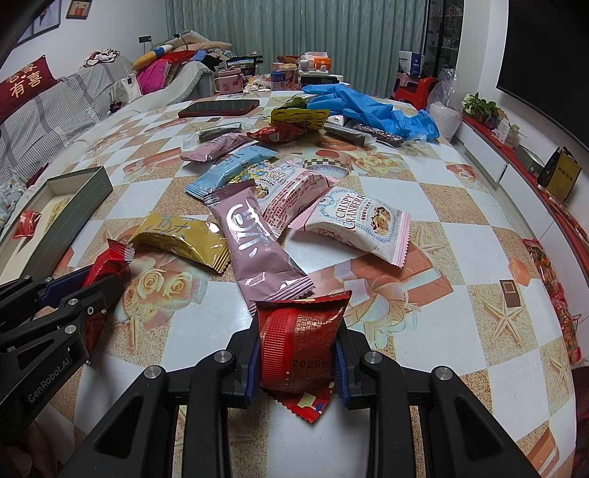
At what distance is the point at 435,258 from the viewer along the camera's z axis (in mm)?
149

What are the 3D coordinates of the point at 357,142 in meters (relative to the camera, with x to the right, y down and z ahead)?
(0.076, -0.120, 0.266)

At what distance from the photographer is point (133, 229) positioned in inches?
6.89

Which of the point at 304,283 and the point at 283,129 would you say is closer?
the point at 304,283

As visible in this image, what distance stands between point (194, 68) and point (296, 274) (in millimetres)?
2257

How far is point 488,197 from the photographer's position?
205 mm

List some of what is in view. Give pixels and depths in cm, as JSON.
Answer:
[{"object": "squat red pouch", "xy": [300, 342], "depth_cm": 8.3}, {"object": "white cranberry pack", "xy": [357, 220], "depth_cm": 14.8}]

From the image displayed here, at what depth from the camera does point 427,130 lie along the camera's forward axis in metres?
0.288

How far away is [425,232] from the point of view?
16.7cm

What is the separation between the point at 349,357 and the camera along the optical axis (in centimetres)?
7.4

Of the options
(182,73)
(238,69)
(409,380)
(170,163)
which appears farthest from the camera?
(182,73)

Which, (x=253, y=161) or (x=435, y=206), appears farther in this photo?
(x=253, y=161)

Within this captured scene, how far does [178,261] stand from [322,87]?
13.59 inches

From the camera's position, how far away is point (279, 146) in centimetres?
26.2

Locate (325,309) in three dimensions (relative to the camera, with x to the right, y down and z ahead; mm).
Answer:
(12, 27, 88)

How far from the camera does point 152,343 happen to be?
11.0cm

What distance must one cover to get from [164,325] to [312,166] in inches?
7.55

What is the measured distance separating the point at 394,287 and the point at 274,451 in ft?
0.380
